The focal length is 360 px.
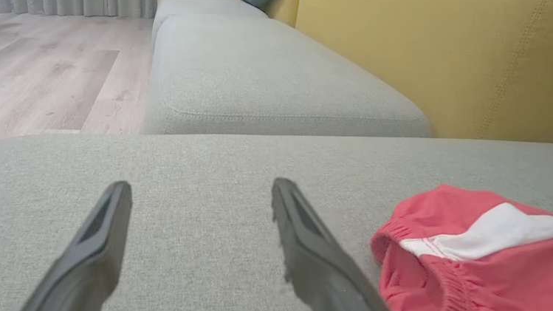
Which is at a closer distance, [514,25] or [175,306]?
[175,306]

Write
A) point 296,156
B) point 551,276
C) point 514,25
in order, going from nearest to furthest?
1. point 551,276
2. point 296,156
3. point 514,25

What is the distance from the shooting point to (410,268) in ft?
0.82

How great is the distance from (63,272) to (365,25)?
1153 millimetres

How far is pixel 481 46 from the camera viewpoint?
741 millimetres

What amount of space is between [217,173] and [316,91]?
0.42m

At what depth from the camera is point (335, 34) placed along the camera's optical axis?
1.28 metres

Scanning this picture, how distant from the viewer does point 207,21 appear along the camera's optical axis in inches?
51.68

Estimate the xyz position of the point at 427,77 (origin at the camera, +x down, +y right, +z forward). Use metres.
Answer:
(-0.168, 0.321, 0.863)

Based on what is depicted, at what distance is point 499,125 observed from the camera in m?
0.75

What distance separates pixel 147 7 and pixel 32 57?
176.9 centimetres

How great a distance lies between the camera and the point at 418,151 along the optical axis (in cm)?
51.0

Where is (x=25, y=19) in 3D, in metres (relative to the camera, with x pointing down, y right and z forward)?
(-1.209, -2.176, 2.783)

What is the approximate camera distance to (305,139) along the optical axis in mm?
510

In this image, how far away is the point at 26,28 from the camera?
2.49m

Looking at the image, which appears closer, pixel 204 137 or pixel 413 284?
pixel 413 284

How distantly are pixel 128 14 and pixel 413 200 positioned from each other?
3.74 meters

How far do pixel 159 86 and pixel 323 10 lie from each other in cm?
86.4

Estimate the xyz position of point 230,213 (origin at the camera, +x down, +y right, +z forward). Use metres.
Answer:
(0.052, -0.041, 0.320)

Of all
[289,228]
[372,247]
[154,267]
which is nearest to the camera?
[289,228]

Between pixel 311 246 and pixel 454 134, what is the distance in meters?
0.80

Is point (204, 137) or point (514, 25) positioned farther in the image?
point (514, 25)

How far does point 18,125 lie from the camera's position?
114.5 centimetres
